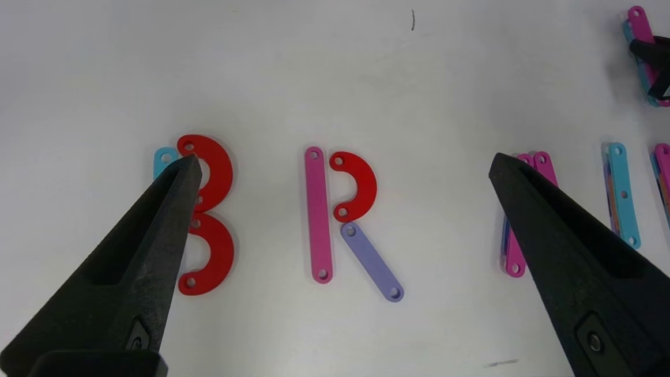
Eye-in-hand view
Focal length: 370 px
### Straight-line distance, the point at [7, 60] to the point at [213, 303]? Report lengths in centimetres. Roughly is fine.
29

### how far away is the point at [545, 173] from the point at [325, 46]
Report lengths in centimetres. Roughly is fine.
27

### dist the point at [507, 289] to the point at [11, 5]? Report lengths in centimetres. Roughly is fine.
56

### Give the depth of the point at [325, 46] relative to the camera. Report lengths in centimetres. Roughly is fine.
39

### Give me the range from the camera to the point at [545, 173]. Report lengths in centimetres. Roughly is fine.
41

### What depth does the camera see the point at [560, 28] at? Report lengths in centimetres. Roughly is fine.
46

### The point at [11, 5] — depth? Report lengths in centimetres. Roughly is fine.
33

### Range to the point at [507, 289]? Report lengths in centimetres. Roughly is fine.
38

